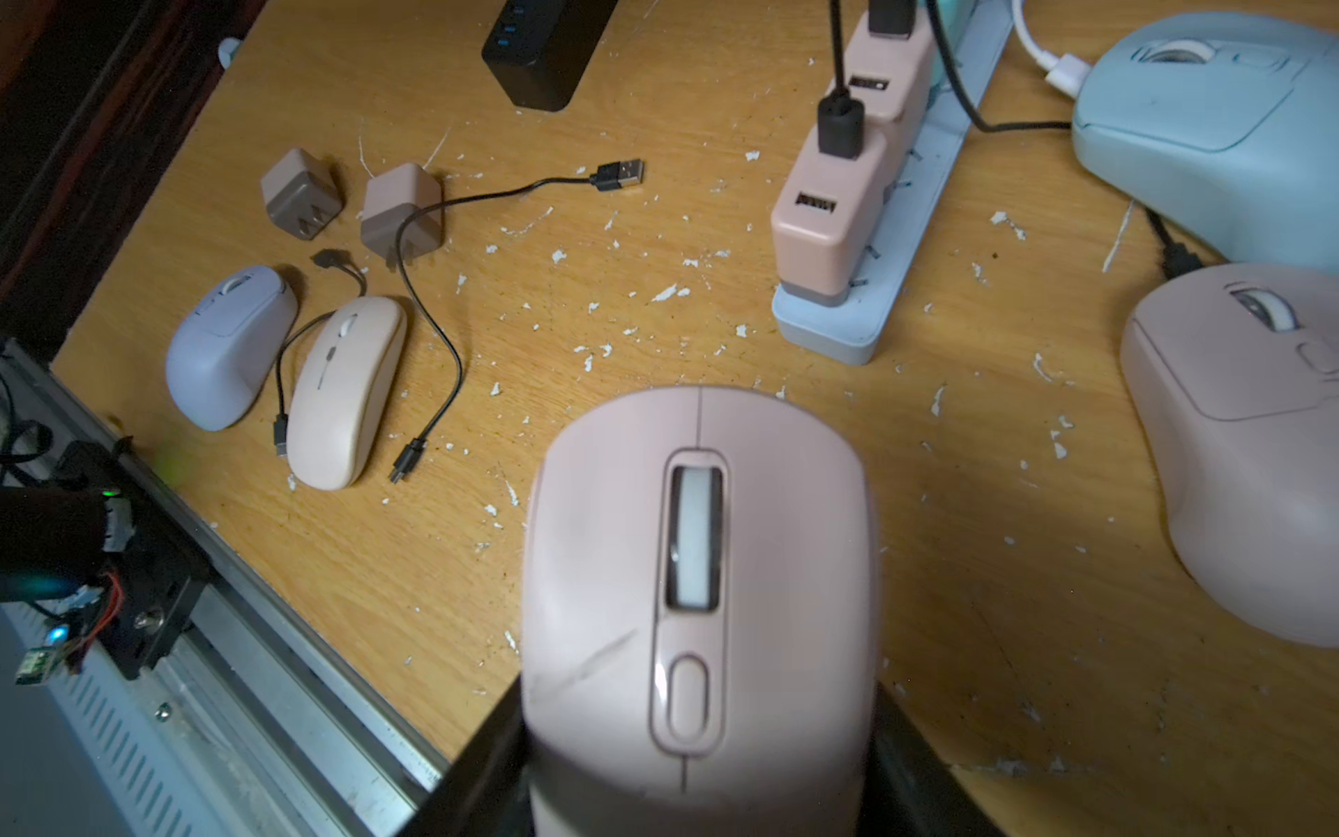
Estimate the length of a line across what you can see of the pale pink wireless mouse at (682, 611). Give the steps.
Actual span ≈ 5.3 cm
Edge pixels: (523, 611), (878, 611)
Span in the image = 878 − 523 = 355 px
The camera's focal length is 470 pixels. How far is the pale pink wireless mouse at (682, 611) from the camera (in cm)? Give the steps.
Distance = focal length × actual span ÷ span in the image = 470 × 5.3 ÷ 355 = 7.0 cm
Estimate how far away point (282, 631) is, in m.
0.263
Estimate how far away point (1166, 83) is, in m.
0.160
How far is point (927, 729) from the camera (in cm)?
16.5
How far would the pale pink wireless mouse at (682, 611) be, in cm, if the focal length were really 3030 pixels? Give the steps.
Distance = focal length × actual span ÷ span in the image = 3030 × 5.3 ÷ 355 = 45.2 cm
